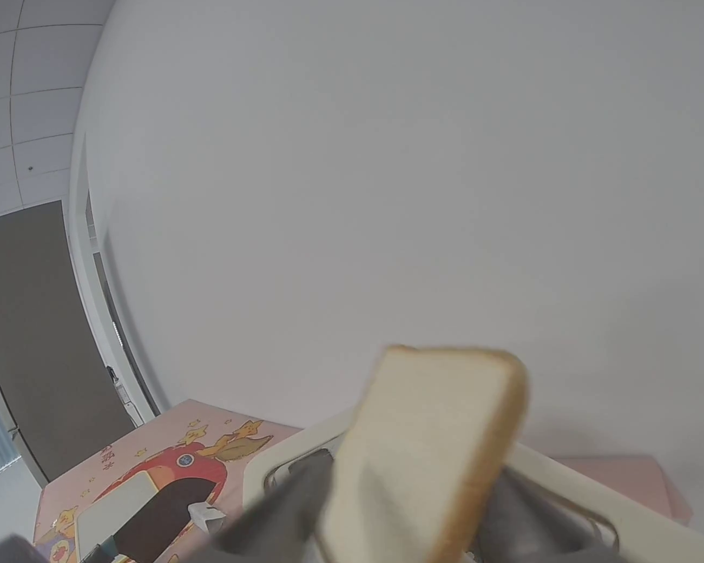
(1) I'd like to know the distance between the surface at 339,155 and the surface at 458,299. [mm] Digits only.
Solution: 193
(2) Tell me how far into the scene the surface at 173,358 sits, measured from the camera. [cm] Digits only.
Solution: 83.1
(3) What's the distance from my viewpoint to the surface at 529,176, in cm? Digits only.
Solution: 18.2
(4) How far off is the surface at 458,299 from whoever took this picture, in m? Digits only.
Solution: 0.242
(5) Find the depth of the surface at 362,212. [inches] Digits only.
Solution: 11.4
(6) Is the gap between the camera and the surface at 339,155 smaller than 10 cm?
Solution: no
